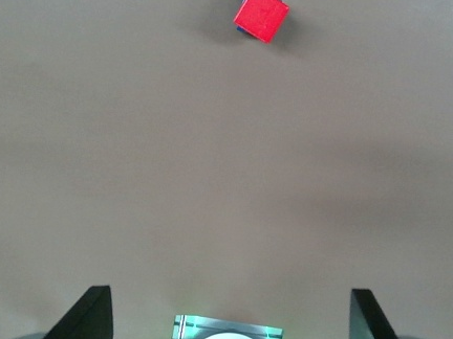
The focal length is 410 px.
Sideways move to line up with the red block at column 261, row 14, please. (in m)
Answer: right: 0.013
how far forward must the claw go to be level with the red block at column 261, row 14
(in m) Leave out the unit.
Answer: 0.344
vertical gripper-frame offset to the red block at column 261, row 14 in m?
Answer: up: 0.185
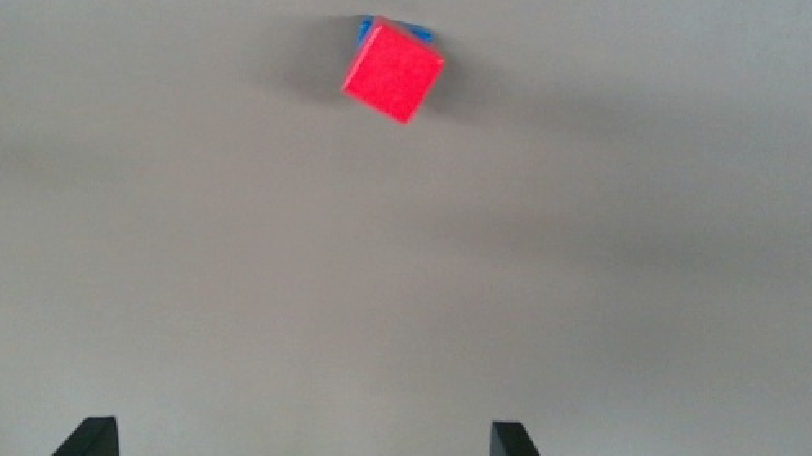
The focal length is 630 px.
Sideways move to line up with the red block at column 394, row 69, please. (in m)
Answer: right: 0.040
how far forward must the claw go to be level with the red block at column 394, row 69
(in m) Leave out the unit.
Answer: 0.265
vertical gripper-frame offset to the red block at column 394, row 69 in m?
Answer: up: 0.120
